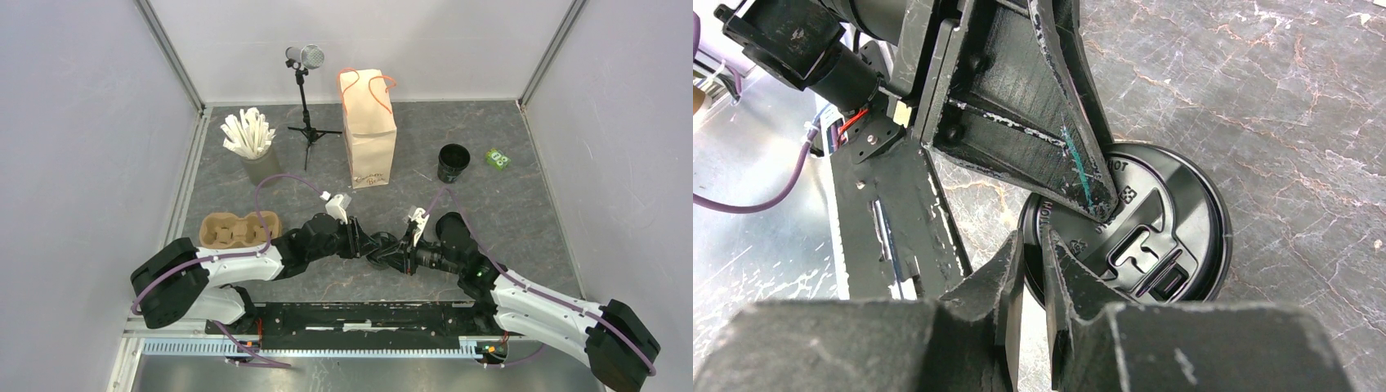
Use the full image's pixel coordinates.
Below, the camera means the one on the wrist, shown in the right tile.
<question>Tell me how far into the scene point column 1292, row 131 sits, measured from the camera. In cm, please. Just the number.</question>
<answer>22.9</answer>
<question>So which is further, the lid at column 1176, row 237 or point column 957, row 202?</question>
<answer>point column 957, row 202</answer>
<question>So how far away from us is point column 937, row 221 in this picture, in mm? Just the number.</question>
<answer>320</answer>
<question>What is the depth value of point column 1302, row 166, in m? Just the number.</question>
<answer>0.218</answer>
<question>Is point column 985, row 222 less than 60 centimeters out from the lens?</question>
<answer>Yes.</answer>
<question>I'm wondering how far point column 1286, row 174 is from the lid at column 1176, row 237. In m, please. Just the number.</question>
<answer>0.134</answer>
